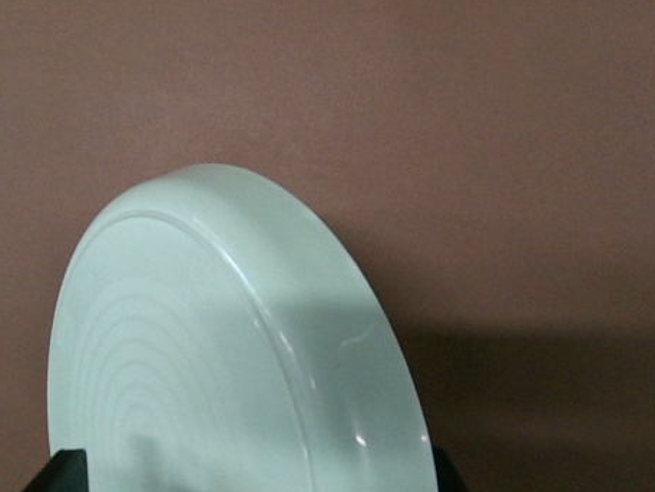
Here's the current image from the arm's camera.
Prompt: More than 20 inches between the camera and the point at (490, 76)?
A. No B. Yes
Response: A

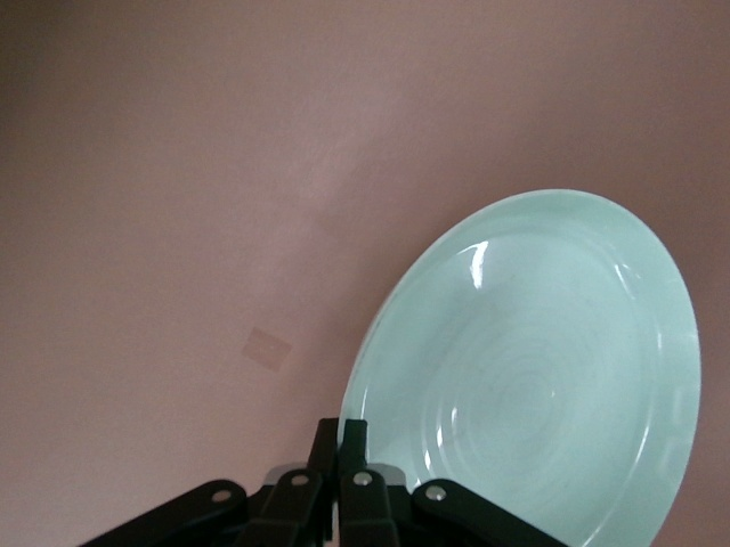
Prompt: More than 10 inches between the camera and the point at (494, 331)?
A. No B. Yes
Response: A

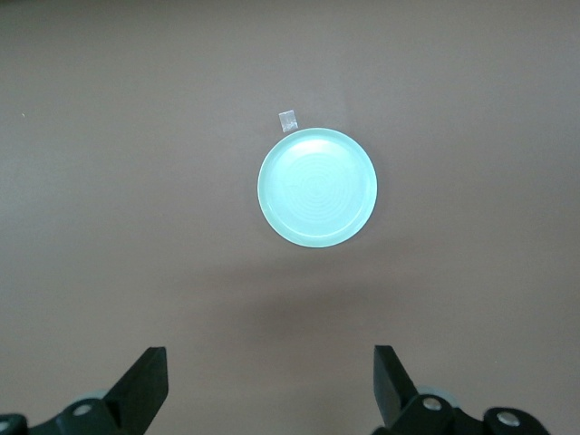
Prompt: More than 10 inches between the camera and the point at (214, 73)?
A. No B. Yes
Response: B

